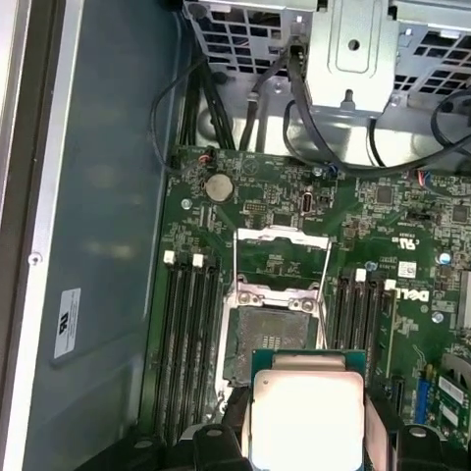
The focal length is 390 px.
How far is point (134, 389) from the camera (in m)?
0.282
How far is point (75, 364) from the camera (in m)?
0.189
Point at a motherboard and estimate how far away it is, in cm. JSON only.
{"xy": [285, 254], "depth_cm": 29.0}
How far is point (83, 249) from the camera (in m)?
0.185
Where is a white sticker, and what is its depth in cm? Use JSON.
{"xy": [69, 301], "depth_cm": 17.7}
